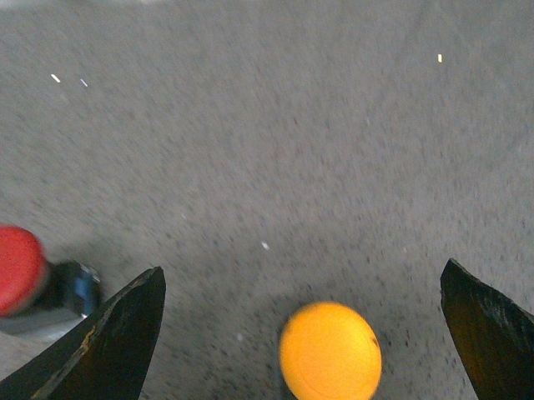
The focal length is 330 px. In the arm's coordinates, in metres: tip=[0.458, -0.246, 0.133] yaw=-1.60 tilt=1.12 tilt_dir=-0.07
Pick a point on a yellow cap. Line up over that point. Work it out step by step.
Yellow cap: at (330, 358)
Spot straight below the gripper: (261, 347)
Offset right in the image: about 0.020 m
Offset up in the image: about -0.016 m
Image right, in the arm's axes = (cos(yaw), sin(yaw)) = (cos(-1.60), sin(-1.60)) = (-0.029, -1.000)
Image up, in the arm's axes = (-sin(yaw), cos(yaw)) = (1.000, -0.029)
Move = offset right * image right + offset up * image up = 0.020 * (-0.029, -1.000) + (-0.016) * (1.000, -0.029) = (-0.017, -0.020) m
Target = tip + move = (0.458, -0.246) + (-0.017, -0.020) = (0.441, -0.266) m
Length of the move = sqrt((-0.017)^2 + (-0.020)^2) = 0.026 m
Already lined up (within 0.02 m)? 0.026 >= 0.02, so no
